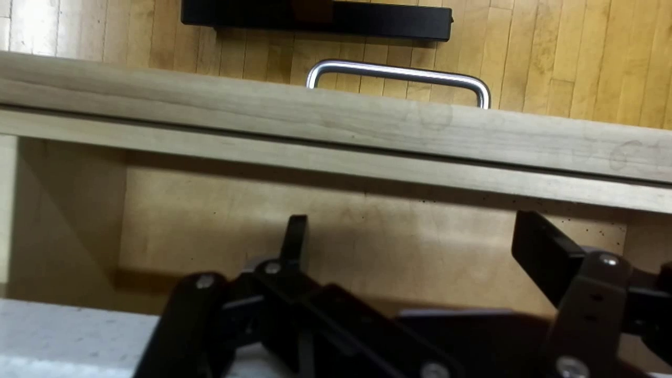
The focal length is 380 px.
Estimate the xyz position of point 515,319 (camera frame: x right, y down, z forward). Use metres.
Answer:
(0.042, 0.032, 0.092)

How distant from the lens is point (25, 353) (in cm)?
11.1

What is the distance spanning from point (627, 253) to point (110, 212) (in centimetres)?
34.1

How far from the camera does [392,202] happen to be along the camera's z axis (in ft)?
0.851

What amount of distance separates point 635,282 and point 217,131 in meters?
0.152

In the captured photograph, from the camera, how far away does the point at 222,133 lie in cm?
15.8

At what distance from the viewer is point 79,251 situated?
0.220 meters

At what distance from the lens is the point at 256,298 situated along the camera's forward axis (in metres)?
0.107

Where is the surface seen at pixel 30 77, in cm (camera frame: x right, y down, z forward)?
(-12.1, -4.2, 15.0)

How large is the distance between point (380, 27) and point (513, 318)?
86.6 centimetres

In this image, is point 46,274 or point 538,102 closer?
point 46,274

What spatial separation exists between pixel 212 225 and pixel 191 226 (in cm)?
1.4

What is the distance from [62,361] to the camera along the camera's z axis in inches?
4.30

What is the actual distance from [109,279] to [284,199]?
0.415ft

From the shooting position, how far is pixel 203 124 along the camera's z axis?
0.500 ft

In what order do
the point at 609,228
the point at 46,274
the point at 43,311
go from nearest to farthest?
1. the point at 43,311
2. the point at 46,274
3. the point at 609,228

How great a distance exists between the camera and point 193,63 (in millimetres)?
946

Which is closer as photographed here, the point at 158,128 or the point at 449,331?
the point at 449,331

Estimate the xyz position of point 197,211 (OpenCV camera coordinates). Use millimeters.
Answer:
(-97, 19, 260)

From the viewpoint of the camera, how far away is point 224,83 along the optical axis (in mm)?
149

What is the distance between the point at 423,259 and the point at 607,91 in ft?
3.118

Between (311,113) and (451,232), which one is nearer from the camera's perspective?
(311,113)

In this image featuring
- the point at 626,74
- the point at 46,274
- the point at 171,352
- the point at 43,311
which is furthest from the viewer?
the point at 626,74
